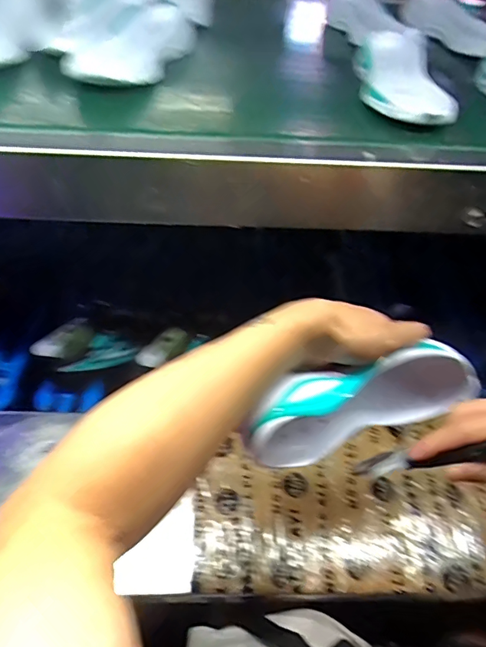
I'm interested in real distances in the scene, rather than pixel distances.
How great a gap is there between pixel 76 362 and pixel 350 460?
0.43 metres

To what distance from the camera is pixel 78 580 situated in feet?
0.68

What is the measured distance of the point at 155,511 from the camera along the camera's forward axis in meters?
0.27

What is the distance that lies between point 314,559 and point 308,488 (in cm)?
8.5

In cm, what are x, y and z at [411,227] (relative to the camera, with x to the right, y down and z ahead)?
(18.7, -10.7, 50.1)

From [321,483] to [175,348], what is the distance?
0.28 metres

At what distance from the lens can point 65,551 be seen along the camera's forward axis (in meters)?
0.21

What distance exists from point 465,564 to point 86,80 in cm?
72.4

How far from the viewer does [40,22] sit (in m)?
0.63

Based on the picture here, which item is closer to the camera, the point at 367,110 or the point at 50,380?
the point at 367,110

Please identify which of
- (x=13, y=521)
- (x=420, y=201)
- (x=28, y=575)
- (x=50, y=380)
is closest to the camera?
(x=28, y=575)

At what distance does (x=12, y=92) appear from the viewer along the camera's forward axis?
542 mm

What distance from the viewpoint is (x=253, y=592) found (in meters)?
0.51

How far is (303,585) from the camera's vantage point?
0.52 metres

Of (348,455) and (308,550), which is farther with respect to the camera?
(348,455)

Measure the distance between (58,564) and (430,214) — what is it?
18.00 inches

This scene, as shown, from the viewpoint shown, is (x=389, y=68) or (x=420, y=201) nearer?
(x=420, y=201)

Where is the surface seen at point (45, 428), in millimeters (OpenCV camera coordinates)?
(-280, 148, 642)

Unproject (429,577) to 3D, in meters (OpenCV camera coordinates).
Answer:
(0.222, 0.302, 0.539)

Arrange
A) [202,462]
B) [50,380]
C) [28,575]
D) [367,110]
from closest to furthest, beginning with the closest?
[28,575] < [202,462] < [367,110] < [50,380]

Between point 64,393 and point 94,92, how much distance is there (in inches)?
17.13

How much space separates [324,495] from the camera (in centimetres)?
59.1

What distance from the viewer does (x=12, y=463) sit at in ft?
1.98
